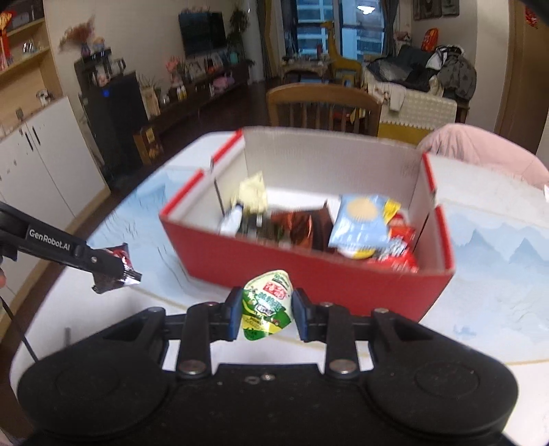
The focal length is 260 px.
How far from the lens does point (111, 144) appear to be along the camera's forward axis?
1886 millimetres

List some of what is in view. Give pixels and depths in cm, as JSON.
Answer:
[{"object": "red box", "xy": [309, 278], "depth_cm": 22.1}, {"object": "green packet", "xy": [268, 304], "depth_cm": 13.8}]

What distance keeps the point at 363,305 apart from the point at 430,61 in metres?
2.250

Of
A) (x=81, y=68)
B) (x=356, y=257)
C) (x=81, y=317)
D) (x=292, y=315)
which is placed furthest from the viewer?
(x=81, y=68)

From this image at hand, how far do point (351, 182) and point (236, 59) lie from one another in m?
4.354

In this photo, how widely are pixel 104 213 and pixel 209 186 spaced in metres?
1.859

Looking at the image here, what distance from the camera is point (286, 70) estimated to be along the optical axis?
2912 mm

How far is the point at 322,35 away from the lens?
3493 millimetres

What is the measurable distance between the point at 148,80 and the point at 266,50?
8.333ft

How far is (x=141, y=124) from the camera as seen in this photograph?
207.1 cm

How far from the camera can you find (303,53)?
3736 millimetres

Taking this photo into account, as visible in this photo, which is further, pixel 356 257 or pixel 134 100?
pixel 134 100

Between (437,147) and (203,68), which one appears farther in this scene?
(203,68)

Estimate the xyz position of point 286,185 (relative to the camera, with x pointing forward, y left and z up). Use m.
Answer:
(0.419, -0.028, 0.080)

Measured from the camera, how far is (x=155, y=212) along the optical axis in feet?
1.408

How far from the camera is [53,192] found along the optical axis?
1.371 meters

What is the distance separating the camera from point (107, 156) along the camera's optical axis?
1970mm

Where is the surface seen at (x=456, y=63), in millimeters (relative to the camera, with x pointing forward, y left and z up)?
(1176, -1385, 1256)
